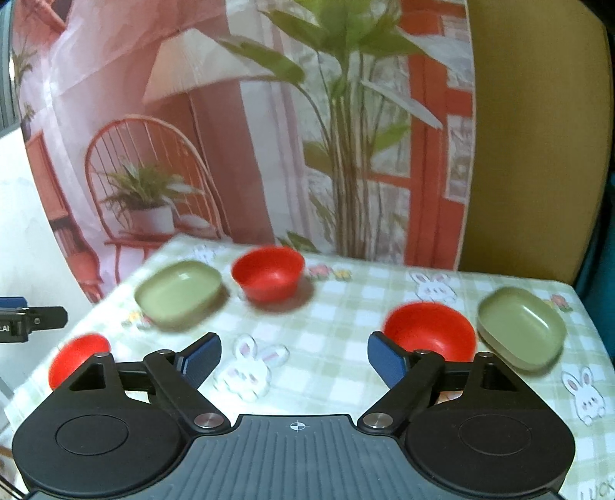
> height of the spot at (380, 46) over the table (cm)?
It's 38.8 centimetres up.
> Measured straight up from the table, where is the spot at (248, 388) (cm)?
It's 0.0 centimetres up.
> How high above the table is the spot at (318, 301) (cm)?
It's 0.0 centimetres up.
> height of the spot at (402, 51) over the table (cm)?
Its height is 38.2 centimetres.
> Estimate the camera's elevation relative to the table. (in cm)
It's 30.5 centimetres up.
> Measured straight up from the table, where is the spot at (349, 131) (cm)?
It's 23.8 centimetres up.
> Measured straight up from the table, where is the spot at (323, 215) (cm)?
It's 6.5 centimetres up.
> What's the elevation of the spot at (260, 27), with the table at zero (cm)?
It's 44.1 centimetres up.
